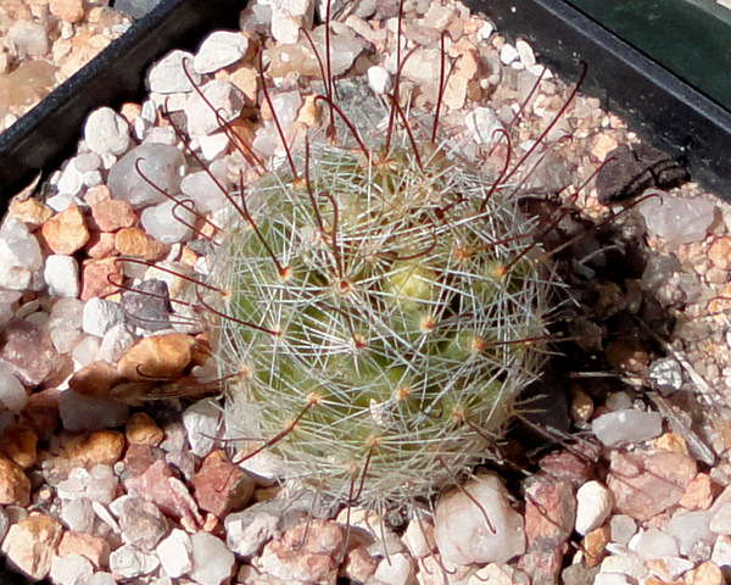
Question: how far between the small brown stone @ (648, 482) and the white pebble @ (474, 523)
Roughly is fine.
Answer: 21 millimeters

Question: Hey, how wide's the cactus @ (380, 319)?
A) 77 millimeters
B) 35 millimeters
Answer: B)

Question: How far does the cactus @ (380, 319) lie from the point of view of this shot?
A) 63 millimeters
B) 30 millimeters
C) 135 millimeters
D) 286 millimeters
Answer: C)

